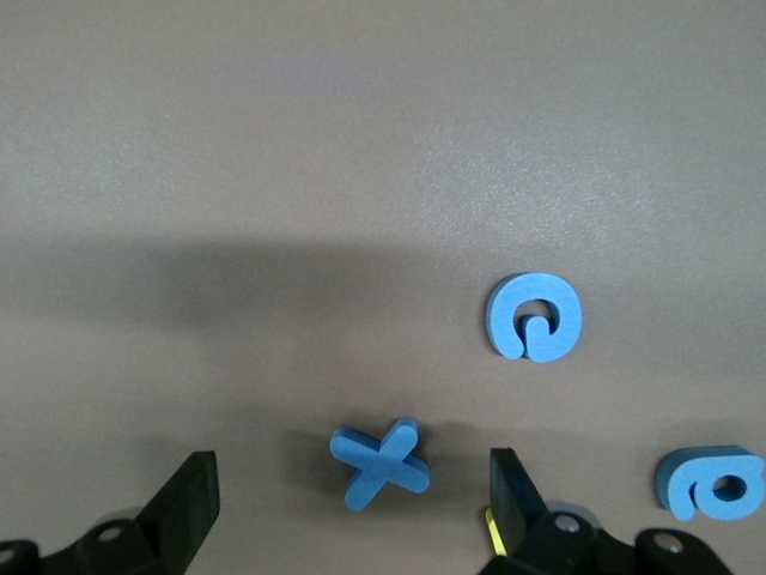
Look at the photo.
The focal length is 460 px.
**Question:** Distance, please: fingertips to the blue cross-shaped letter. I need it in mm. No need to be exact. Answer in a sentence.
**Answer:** The blue cross-shaped letter is located 11 mm from the end effector's fingertips.

